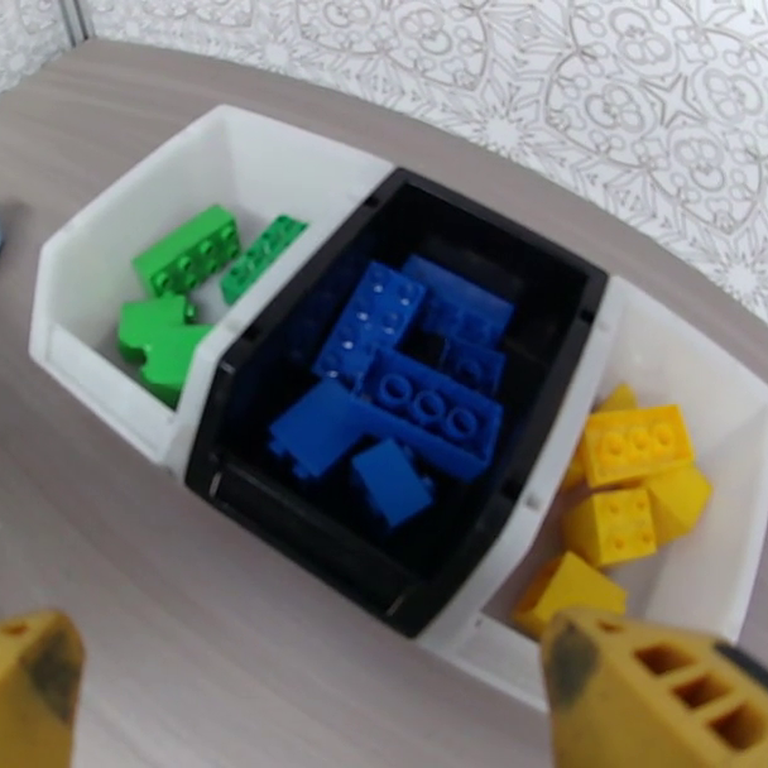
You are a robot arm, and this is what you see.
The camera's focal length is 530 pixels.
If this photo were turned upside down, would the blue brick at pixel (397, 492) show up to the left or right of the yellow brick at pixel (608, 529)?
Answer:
right
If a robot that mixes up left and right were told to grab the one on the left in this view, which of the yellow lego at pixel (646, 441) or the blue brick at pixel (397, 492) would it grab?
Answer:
the yellow lego
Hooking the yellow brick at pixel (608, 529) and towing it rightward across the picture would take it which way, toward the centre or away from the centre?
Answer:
away from the centre
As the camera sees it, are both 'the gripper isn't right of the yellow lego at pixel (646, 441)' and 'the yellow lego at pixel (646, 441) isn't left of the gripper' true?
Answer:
yes
